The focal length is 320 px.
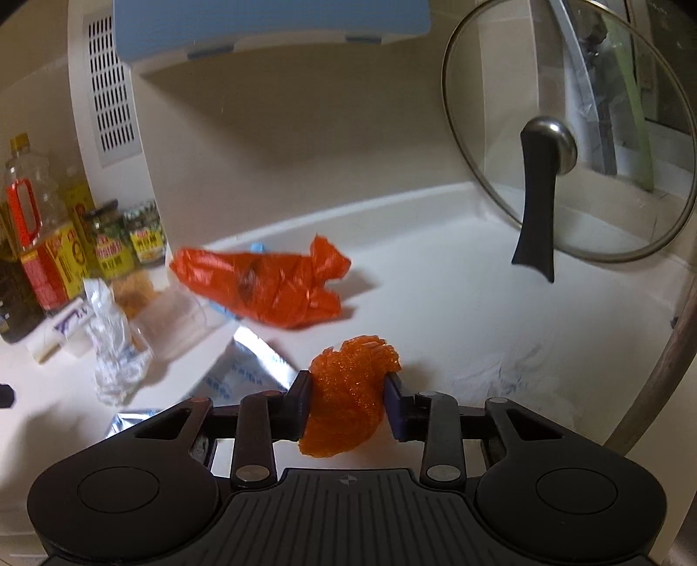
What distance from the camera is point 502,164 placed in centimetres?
41.8

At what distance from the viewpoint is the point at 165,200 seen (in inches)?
11.45

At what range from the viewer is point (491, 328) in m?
0.264

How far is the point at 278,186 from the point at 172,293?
165mm

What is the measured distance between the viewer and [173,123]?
0.258 meters

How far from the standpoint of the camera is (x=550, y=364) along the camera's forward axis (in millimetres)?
218

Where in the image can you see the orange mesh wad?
(349,392)

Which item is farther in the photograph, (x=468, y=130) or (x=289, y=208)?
(x=468, y=130)

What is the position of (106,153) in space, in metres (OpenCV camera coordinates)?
(-0.397, -0.243, 0.389)

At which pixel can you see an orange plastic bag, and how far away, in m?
[270, 283], 0.260 m

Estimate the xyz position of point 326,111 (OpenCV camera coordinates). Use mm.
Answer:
(-22, -213, 322)

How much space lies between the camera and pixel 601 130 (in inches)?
10.69

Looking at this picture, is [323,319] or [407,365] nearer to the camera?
[407,365]

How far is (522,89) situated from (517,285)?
0.956 feet

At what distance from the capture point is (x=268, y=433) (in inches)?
2.89

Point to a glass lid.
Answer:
[566,144]

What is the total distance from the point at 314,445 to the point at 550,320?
24.8 cm

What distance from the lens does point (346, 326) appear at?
288 millimetres

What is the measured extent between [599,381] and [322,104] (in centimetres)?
38.2

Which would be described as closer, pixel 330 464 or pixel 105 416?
pixel 330 464
